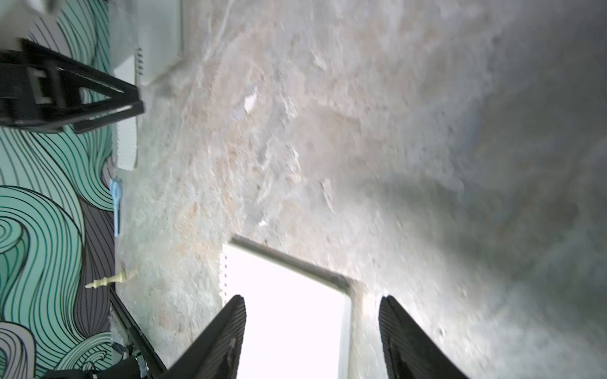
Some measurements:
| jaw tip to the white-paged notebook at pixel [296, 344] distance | 121 mm |
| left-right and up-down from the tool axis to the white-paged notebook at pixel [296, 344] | left by 11 mm, then down by 111 mm |
